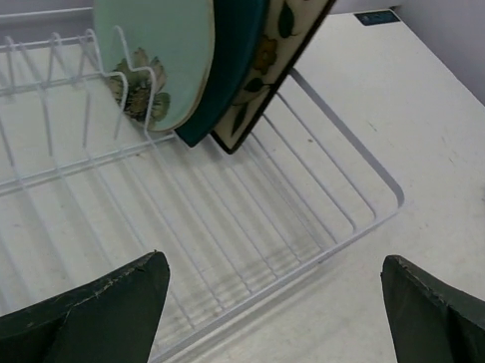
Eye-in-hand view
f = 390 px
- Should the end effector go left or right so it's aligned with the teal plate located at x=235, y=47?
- left
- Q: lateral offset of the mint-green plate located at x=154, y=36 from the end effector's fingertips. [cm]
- left: 11.7 cm
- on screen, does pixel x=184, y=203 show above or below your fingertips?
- above
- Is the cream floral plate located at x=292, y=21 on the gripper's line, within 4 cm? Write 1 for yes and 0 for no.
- 1
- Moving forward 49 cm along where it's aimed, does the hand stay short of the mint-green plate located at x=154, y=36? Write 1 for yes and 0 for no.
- 0
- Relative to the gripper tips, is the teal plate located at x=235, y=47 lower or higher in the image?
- higher
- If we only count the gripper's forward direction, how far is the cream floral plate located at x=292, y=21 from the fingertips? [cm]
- ~26.9 cm
